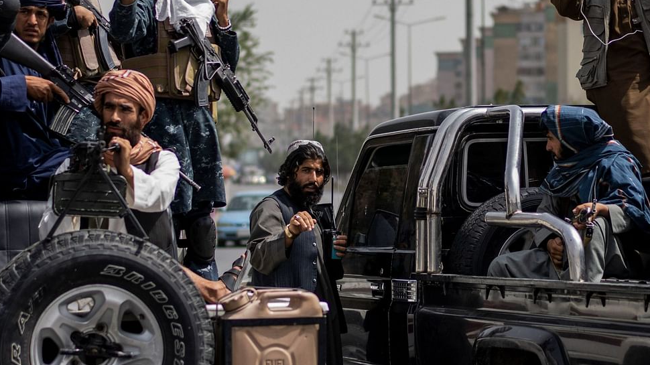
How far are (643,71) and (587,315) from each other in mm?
2481

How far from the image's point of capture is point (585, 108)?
21.9ft

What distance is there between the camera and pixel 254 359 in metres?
5.03

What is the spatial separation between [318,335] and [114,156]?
3.80ft

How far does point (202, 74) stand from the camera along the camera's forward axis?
753 cm

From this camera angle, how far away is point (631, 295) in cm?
516

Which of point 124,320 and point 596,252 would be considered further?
point 596,252

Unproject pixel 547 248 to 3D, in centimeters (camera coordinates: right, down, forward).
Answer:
(97, 29, 619)

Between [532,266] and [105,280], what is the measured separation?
2.27 meters

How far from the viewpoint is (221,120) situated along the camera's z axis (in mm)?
61740

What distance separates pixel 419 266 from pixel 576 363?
154cm

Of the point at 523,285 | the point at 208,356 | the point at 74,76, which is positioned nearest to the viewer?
the point at 208,356

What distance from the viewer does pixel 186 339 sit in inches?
191

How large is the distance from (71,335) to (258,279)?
91.7 inches

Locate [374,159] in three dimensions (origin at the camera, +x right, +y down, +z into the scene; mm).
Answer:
(281, -132, 8021)

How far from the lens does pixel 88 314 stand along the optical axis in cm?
484

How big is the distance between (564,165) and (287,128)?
980 centimetres

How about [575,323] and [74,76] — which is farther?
[74,76]

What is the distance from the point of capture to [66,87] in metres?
6.79

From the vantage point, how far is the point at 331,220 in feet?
24.4

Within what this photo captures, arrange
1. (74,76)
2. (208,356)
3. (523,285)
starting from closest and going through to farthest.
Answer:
(208,356), (523,285), (74,76)

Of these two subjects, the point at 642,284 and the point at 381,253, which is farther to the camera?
the point at 381,253

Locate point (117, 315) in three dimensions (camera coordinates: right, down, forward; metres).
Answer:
(-0.70, 0.45, 4.83)
